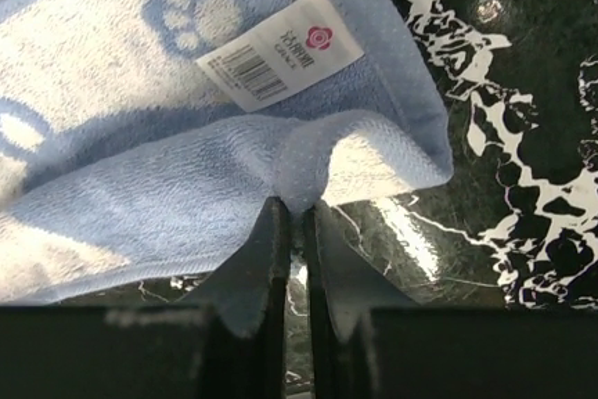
What does the small tag measure across?
3cm
Need depth of the plain light blue cloth towel from the camera.
[1] 23cm [2] 103cm [3] 48cm
1
how far away is the small tag from the camera in this shot
[1] 11cm [2] 31cm [3] 18cm [4] 54cm
3
Checking: how far is the plain light blue cloth towel at pixel (51,154) from the small tag at pixel (301,45)?
[1] 22cm [2] 12cm
2
